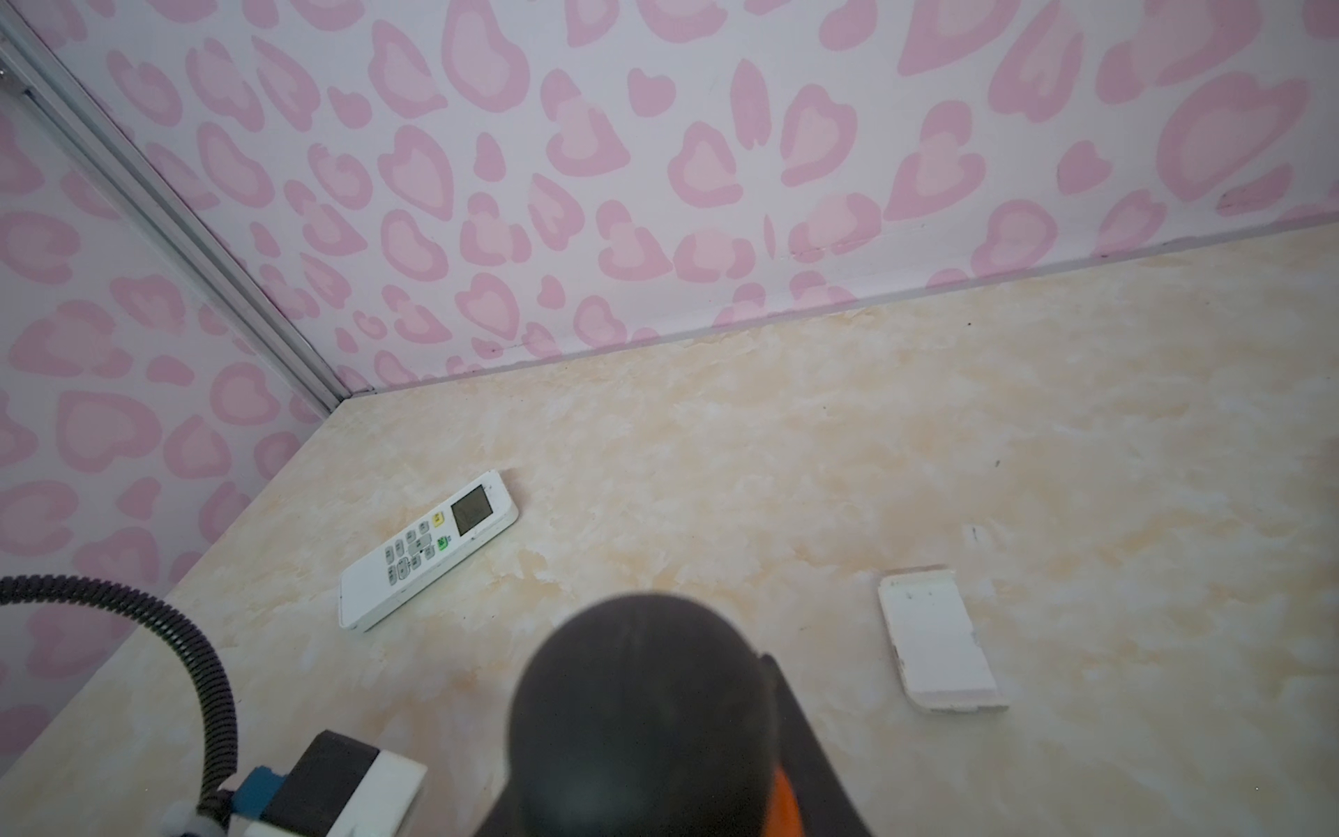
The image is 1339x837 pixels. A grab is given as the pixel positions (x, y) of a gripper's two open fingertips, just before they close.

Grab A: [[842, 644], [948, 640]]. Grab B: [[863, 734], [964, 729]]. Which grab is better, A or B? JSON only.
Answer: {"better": "A", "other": "slips"}

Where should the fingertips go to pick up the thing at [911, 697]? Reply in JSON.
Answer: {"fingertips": [[863, 642], [925, 636]]}

